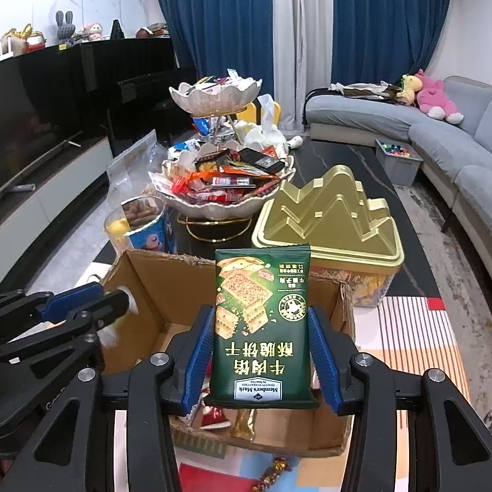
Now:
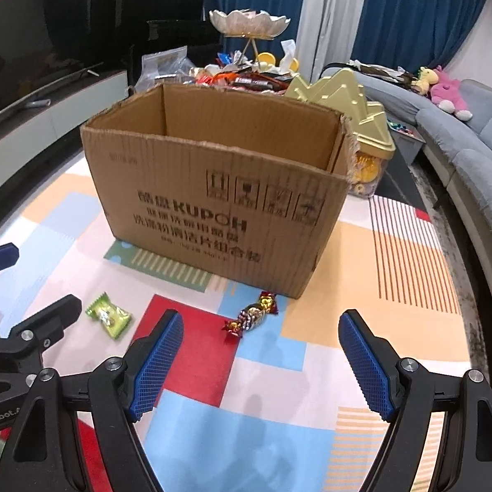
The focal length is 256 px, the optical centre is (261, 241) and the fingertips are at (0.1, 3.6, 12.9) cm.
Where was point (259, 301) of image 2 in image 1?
[273, 464]
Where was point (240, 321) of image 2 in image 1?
[260, 487]
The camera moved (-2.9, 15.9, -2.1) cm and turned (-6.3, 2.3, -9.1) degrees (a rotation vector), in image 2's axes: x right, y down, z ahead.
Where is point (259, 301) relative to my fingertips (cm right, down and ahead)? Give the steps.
In image 1: (273, 464)
Lens distortion: too large to triangulate
Estimated depth: about 24.5 cm
Right of the camera = (x - centre x) * depth / focal length = (259 - 261) * 24.5 / 256 = -0.2 cm
Down from the camera = (y - centre y) * depth / focal length = (301 - 241) * 24.5 / 256 = 5.7 cm
From the fingertips = (right, down, depth) - fingertips = (-0.2, 5.7, 24.5) - (0.1, 3.6, 12.9) = (-0.3, 2.1, 11.6) cm
Between the fingers? no
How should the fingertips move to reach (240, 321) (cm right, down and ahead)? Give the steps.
In image 1: (260, 487)
Lens distortion: too large to triangulate
Estimated depth: about 22.1 cm
Right of the camera: about -1.9 cm
Down from the camera: about 7.1 cm
From the fingertips = (right, down, depth) - fingertips = (-1.9, 7.1, 22.1) - (0.1, 3.6, 12.9) = (-2.0, 3.5, 9.2) cm
Between the fingers? no
